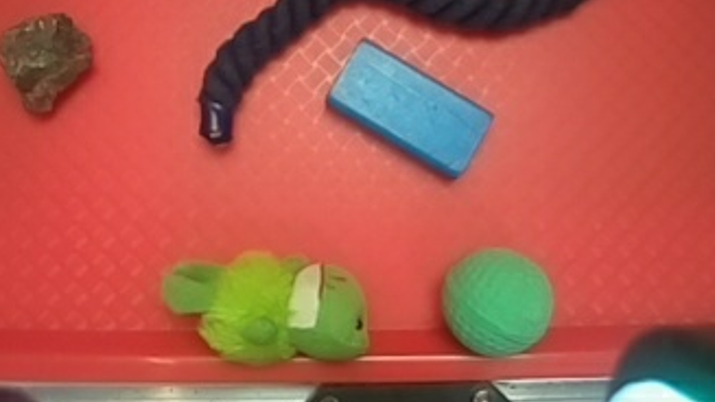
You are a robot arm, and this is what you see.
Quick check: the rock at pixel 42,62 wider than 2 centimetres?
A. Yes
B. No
A.
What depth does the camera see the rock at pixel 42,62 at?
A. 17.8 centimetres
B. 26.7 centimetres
B.
